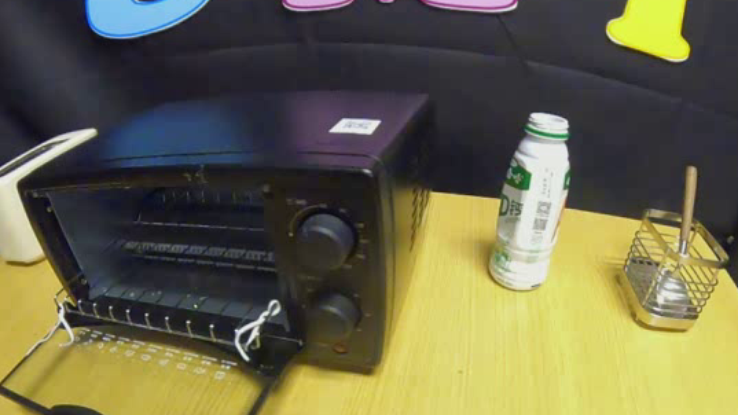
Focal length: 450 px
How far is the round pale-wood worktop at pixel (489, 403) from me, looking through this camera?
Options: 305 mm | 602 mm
305 mm
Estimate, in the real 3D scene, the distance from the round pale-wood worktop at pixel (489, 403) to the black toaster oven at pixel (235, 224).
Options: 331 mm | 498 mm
331 mm
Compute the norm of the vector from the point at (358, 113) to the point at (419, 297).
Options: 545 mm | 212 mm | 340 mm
212 mm
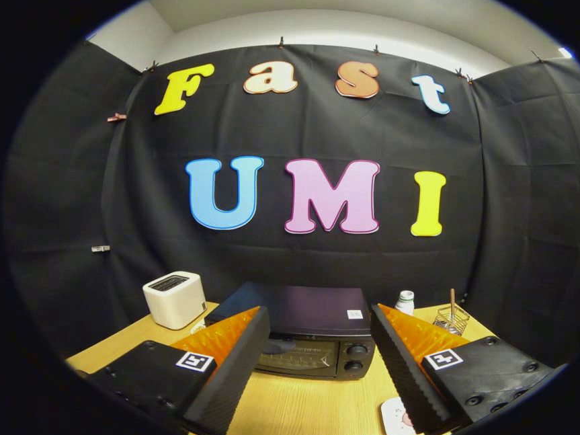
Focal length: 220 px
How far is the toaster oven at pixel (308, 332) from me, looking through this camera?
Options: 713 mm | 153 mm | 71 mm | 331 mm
331 mm
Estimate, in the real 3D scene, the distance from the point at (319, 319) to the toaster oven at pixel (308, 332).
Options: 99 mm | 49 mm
49 mm
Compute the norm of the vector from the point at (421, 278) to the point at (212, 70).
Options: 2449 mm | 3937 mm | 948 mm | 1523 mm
1523 mm
